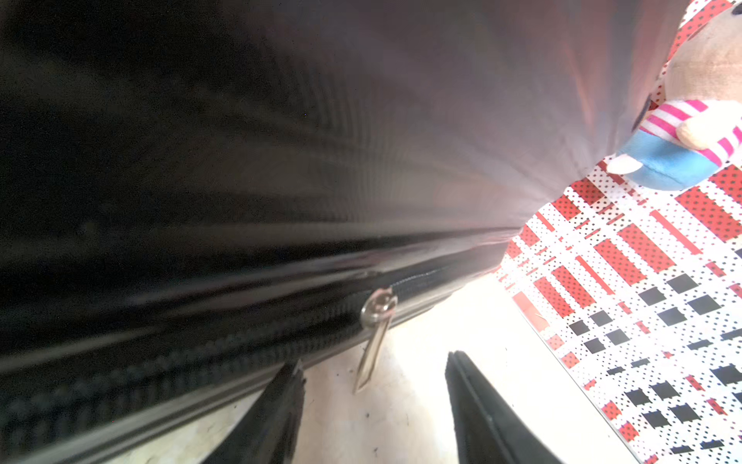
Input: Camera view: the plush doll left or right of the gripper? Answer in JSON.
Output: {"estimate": "right"}
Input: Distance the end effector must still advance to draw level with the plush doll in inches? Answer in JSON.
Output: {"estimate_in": 7.6}
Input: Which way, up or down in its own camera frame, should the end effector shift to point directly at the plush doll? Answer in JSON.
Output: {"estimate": "up"}
